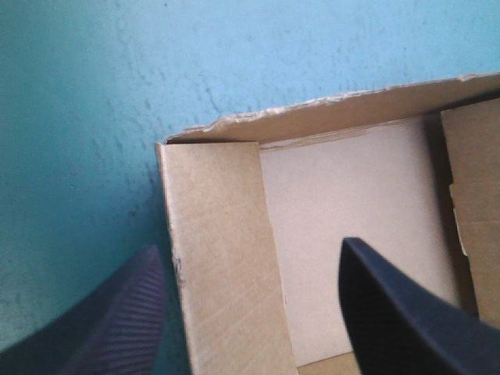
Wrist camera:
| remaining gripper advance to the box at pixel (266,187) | 0.178 m |
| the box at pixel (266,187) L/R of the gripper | right |
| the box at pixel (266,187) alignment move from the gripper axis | 0.016 m right, then 0.050 m down |
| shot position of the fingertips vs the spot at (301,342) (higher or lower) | higher |
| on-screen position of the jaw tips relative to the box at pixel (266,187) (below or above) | below |
